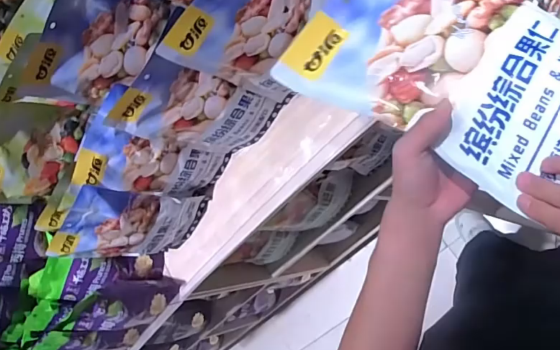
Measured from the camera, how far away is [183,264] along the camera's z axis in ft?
3.074

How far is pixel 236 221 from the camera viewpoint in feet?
2.903

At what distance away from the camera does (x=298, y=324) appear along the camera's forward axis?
5.511 ft

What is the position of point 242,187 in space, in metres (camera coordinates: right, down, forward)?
(-0.075, 0.025, 0.870)

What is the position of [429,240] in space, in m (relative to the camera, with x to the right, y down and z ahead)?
(0.131, 0.060, 0.376)

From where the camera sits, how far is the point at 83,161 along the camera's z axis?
2.215 ft

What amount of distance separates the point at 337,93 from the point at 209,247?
0.586 m

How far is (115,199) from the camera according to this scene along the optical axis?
0.717 m

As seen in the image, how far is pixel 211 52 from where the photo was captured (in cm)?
61.5

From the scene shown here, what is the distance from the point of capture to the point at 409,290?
38.3 centimetres

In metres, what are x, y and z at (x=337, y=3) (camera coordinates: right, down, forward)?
(0.052, -0.178, 0.438)

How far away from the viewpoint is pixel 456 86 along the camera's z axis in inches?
13.71

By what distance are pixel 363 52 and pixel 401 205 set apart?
0.484ft

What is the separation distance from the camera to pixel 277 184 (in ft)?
2.759
